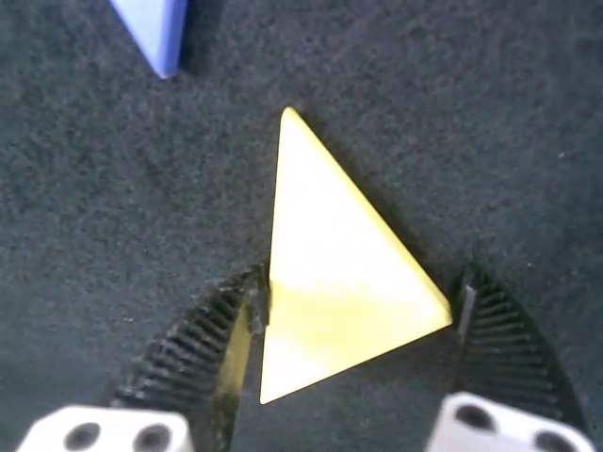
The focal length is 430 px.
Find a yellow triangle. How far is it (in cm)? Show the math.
Location: (354, 298)
Opposite edges: (271, 254), (419, 265)
Size in pixels = √((419 - 271)² + (265 - 254)²) = 148 px
Physical size ≈ 3.8 cm
Distance from the camera = focal length · physical size / size in pixels = 430 · 3.8 / 148 = 11.0 cm
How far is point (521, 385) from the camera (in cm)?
8.2
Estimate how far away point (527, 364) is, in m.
0.087
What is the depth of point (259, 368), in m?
0.139
